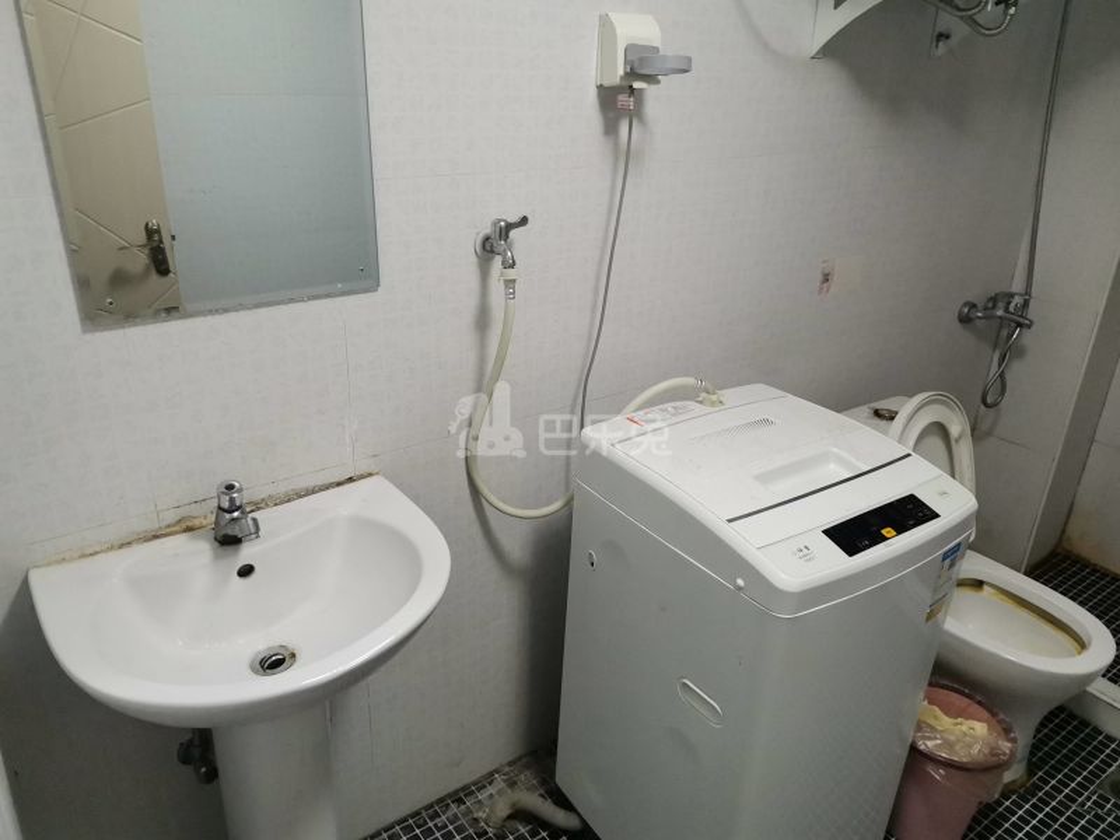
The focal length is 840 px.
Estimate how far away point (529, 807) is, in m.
1.696
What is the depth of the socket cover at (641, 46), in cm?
135.5
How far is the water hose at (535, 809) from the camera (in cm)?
172.8
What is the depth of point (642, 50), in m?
1.307
